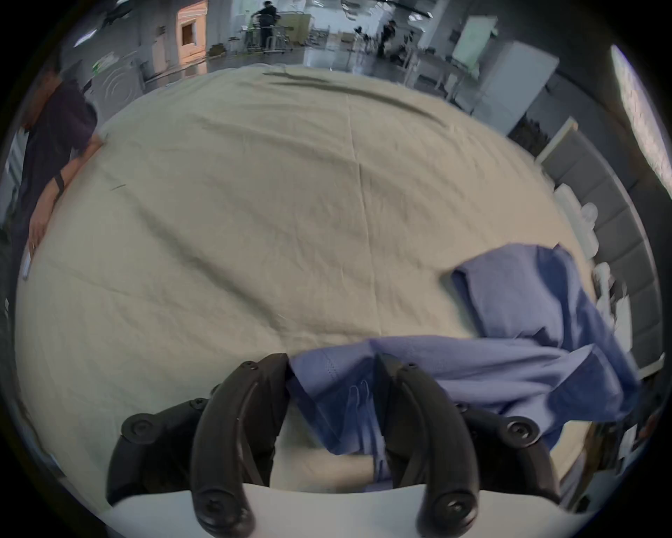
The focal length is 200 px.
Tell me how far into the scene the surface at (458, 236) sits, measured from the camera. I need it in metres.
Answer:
0.167
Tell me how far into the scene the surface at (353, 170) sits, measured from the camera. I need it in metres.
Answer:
0.176
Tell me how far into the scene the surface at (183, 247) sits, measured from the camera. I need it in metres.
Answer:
0.117
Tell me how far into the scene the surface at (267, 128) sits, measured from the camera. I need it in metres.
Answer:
0.190
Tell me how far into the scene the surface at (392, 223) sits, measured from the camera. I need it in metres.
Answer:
0.156
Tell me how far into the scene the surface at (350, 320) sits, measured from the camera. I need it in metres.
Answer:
0.118
